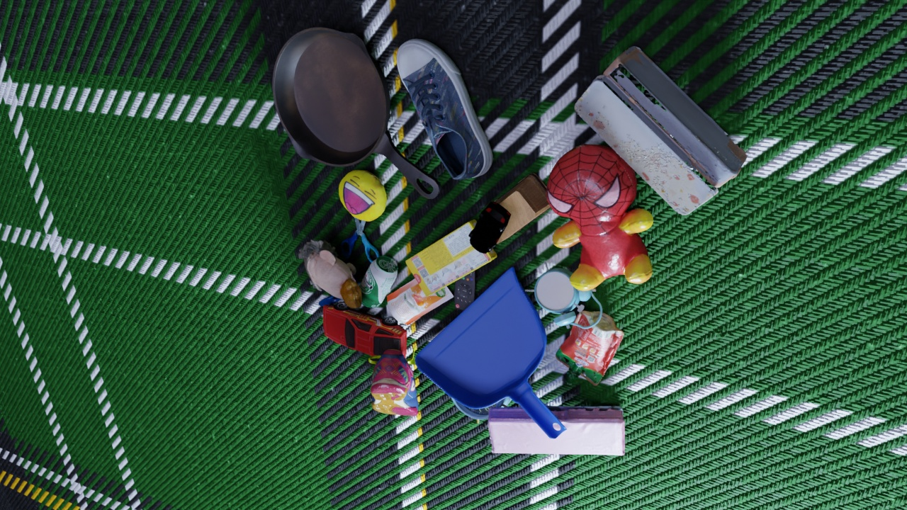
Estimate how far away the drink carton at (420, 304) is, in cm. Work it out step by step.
Edges: (395, 320), (448, 287)
True size across the view ≈ 11.4 cm
Apparent size = √((448 − 395)² + (320 − 287)²) = 62 px
Focal length ≈ 650 px
Distance = focal length × true size / apparent size = 650 × 11.4 / 62 = 119.5 cm
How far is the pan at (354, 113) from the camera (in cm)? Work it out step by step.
Edges: (335, 29), (422, 195)
True size across the view ≈ 31.3 cm
Apparent size = √((422 − 335)² + (195 − 29)²) = 187 px
Distance = focal length × true size / apparent size = 650 × 31.3 / 187 = 108.8 cm
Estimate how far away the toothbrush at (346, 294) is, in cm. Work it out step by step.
Edges: (320, 302), (362, 302)
True size across the view ≈ 8.3 cm
Apparent size = 362 − 320 = 42 px
Distance = focal length × true size / apparent size = 650 × 8.3 / 42 = 128.5 cm
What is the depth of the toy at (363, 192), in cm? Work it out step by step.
Edges: (362, 170), (363, 221)
True size across the view ≈ 9.0 cm
Apparent size = √((363 − 362)² + (221 − 170)²) = 51 px
Distance = focal length × true size / apparent size = 650 × 9.0 / 51 = 114.7 cm
